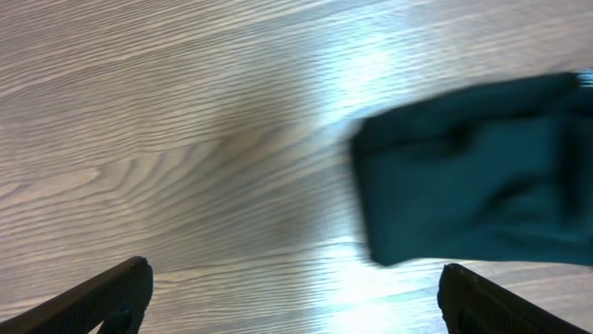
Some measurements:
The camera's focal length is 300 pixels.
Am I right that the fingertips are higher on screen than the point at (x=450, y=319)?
Yes
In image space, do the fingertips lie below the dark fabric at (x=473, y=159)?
Yes
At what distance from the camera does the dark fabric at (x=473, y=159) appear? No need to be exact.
27 centimetres
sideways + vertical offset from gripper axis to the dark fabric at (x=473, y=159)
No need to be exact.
Right by 16 centimetres, down by 4 centimetres
